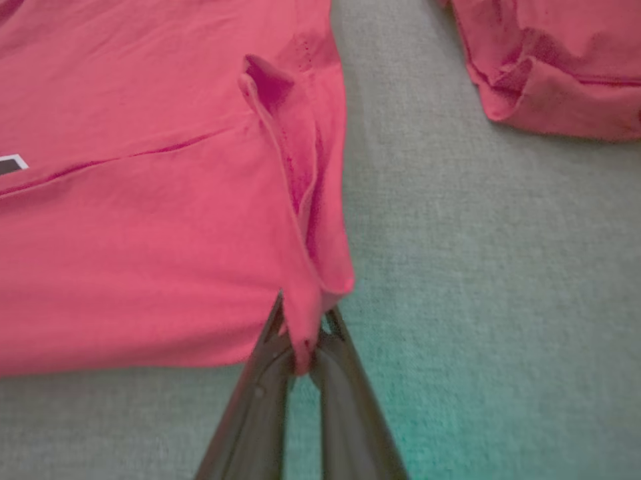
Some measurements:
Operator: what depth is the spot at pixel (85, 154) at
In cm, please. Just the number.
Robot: 13.9
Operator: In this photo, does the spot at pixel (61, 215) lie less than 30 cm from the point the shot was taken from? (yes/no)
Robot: Yes.
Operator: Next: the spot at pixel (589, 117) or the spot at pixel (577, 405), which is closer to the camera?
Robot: spot at pixel (577, 405)
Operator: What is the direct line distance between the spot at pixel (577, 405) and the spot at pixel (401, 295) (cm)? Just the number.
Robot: 6.7
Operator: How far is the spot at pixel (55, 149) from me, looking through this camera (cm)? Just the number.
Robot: 14.1
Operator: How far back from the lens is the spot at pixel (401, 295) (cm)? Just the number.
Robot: 12.1
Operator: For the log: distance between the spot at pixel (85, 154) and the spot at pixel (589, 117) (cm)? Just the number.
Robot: 21.4
